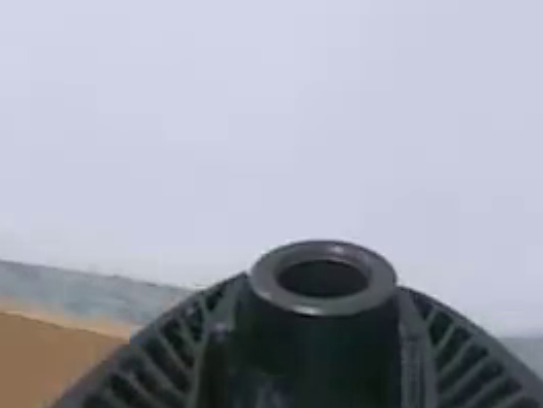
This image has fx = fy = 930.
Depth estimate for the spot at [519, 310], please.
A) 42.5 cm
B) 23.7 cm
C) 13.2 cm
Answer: A)
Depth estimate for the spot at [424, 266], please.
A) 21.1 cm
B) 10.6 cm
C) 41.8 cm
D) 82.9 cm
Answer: C)
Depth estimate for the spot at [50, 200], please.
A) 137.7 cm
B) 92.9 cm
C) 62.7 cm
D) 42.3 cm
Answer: D)
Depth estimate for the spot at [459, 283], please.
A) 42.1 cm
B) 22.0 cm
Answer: A)
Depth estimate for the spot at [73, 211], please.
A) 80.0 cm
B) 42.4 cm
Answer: B)
